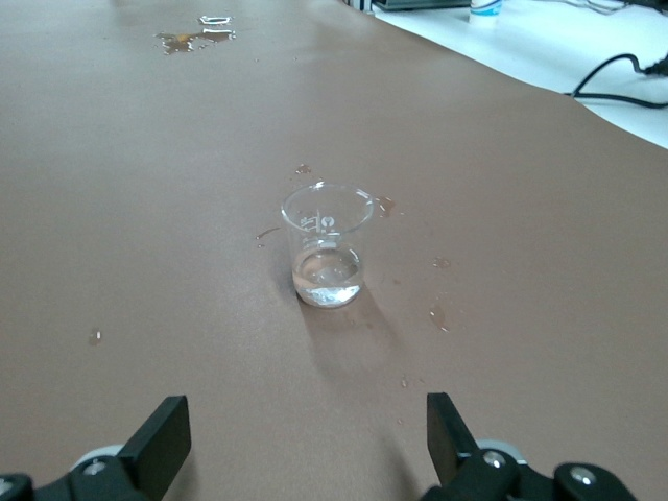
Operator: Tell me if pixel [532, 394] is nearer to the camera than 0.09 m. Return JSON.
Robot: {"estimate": false}
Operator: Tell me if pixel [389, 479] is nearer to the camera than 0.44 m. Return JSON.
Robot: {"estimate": true}
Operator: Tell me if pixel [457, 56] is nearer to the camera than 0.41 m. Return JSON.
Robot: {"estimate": false}
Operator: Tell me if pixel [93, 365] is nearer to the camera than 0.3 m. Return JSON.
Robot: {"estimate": true}
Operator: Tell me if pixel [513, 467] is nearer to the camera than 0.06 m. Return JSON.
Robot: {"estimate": false}
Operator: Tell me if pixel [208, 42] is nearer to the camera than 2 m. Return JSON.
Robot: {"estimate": true}
